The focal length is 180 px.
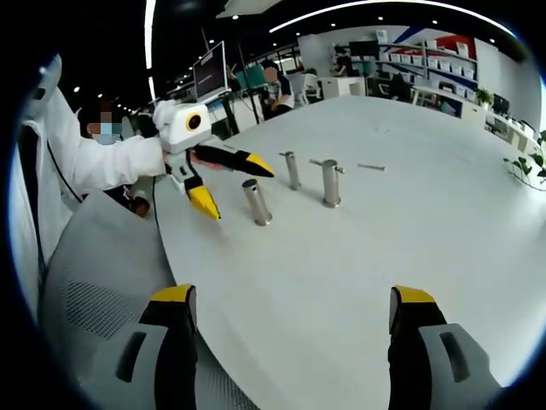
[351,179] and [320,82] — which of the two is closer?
[351,179]

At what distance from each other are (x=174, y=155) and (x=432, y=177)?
43.0 cm

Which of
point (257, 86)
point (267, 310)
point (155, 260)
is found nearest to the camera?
point (267, 310)

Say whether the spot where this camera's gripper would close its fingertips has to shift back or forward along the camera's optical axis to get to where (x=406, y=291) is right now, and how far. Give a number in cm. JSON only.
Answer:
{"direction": "back", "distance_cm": 5.8}

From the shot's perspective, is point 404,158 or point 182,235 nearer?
point 182,235

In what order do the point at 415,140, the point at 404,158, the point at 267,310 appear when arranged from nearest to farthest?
the point at 267,310 → the point at 404,158 → the point at 415,140

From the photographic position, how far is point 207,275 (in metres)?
0.203

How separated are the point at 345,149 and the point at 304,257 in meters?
0.277

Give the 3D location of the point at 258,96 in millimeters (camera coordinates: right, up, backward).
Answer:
(-318, 1388, -1921)

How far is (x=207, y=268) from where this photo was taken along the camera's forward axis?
21.1 cm

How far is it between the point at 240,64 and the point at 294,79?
51.80 inches

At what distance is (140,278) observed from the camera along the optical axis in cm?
19.0

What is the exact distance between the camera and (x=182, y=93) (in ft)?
11.442

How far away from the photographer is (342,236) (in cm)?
20.6

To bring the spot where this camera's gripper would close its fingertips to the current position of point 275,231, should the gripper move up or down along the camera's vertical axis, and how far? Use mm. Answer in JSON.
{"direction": "up", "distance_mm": 32}

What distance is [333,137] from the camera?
426 millimetres

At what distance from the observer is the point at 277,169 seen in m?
0.357

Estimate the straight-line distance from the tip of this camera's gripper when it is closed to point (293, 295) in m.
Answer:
0.048

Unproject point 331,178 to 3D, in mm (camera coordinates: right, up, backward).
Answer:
(59, 39, -218)

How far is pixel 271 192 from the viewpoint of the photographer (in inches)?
11.88

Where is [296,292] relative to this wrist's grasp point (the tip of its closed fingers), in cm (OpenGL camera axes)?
(0.9, -2.2, -4.2)

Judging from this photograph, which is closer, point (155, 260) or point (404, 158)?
point (155, 260)

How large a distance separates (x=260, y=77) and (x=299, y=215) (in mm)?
1858

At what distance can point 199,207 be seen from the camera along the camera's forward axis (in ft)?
0.626

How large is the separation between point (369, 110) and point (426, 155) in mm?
408

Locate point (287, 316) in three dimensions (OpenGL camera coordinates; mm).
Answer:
(4, -101, -150)

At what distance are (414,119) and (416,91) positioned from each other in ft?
7.980
